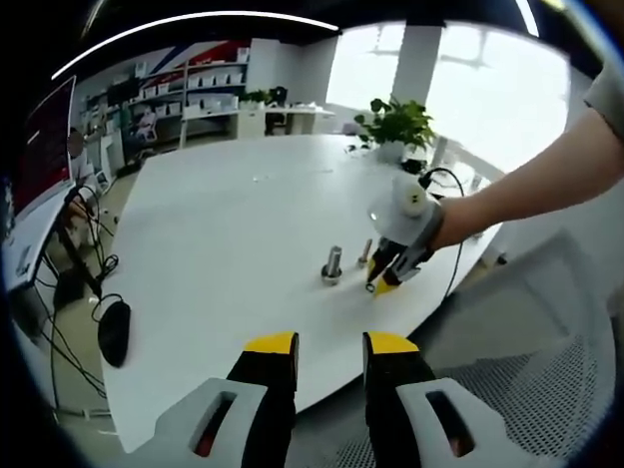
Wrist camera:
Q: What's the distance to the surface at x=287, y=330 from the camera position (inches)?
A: The depth is 10.8 in.
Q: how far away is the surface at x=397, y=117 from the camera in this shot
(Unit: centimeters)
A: I'd estimate 85.6 cm.
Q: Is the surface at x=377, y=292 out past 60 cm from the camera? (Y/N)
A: N.
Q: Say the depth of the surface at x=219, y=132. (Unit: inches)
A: It's roughly 174.8 in from the lens.
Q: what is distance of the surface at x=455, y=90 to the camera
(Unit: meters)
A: Close to 1.783 m.
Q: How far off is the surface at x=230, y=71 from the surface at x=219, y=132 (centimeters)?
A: I'd say 165.6 cm.
